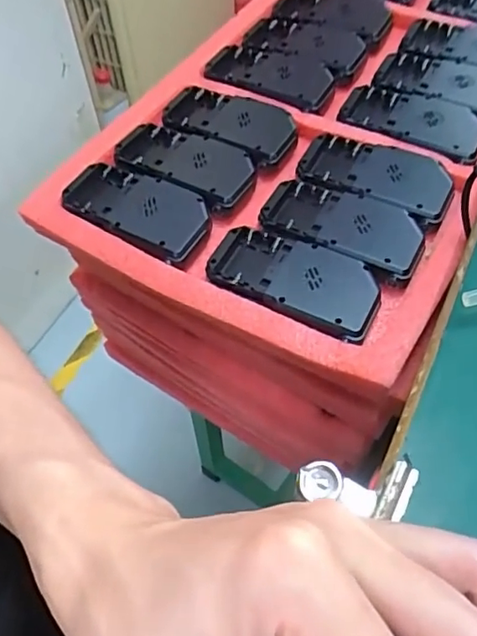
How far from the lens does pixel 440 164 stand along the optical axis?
0.442 meters

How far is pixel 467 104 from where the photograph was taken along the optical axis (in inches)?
18.81

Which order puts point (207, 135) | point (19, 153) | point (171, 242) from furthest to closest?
point (19, 153) → point (207, 135) → point (171, 242)

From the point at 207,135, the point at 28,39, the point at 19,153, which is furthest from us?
the point at 19,153

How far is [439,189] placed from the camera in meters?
0.417

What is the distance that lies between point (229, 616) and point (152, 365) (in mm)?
444

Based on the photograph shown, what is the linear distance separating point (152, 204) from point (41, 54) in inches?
27.31

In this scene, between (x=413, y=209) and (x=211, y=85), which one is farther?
(x=211, y=85)

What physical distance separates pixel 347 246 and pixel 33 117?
0.848m

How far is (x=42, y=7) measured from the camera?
2.932ft

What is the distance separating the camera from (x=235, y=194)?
0.430m

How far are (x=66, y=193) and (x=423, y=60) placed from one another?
336 millimetres

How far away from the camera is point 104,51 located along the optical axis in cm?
127.4

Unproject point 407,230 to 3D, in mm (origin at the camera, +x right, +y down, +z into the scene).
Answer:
(118, -61, 400)

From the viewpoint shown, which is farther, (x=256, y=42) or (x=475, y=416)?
(x=256, y=42)

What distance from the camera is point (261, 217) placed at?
1.389 ft

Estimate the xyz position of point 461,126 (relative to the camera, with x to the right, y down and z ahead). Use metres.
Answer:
(0.177, -0.152, 0.456)

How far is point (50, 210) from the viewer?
43.4cm

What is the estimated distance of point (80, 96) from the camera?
1033 millimetres

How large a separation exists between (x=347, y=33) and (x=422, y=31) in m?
0.078

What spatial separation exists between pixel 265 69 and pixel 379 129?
0.414 ft

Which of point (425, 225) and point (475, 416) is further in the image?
point (425, 225)

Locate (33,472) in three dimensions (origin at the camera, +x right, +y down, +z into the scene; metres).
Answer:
(-0.078, 0.059, 0.219)
